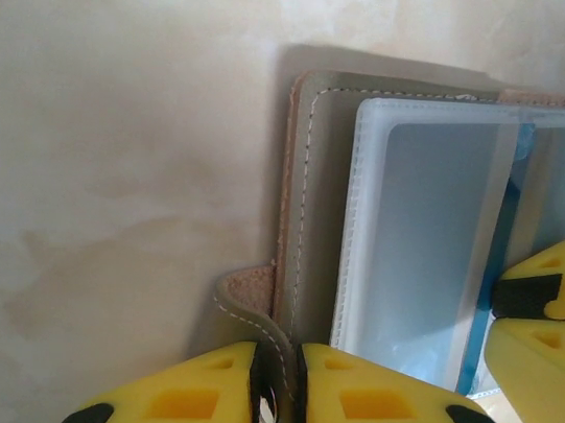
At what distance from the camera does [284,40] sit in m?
0.078

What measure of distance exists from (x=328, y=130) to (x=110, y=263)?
1.93 inches

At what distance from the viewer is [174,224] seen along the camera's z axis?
79 millimetres

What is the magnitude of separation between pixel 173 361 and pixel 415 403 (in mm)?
50

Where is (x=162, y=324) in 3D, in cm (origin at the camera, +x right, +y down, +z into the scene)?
(-2.5, 2.3, 8.4)

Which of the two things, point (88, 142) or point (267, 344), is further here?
point (267, 344)

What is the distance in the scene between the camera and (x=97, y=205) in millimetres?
71

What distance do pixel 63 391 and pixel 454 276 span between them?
0.307 ft

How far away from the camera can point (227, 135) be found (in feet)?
0.258

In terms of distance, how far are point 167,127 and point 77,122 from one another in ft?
0.048

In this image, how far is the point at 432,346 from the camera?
0.365ft

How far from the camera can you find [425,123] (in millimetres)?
88

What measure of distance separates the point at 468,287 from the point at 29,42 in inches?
4.39

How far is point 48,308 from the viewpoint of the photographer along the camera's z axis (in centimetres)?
7.2

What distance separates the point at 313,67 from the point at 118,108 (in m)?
0.039

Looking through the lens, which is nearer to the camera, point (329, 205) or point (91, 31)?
point (91, 31)

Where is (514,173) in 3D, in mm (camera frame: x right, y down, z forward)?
(60, -10, 106)

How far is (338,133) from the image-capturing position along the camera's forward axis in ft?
0.273

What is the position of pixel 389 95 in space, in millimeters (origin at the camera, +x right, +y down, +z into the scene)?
(23, -25, 90)

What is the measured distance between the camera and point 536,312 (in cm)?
11.2
